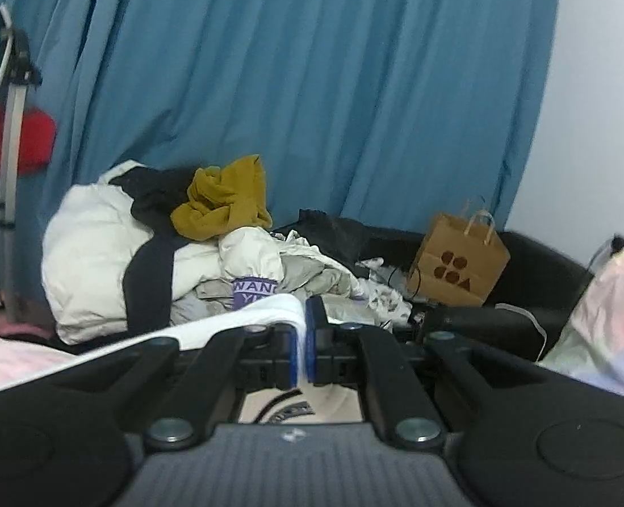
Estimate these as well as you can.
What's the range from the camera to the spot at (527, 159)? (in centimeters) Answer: 151.9 centimeters
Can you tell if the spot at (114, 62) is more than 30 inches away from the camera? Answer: yep
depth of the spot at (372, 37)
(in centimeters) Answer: 127.5 centimeters
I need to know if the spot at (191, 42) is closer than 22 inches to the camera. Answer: nope
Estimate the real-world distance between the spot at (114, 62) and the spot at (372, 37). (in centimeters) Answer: 86.1 centimeters
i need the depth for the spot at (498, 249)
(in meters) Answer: 1.251 meters
